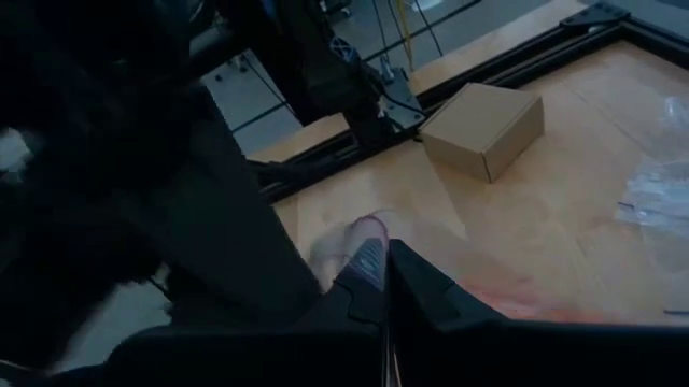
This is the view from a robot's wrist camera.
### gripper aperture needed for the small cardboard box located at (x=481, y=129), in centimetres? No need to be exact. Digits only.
12

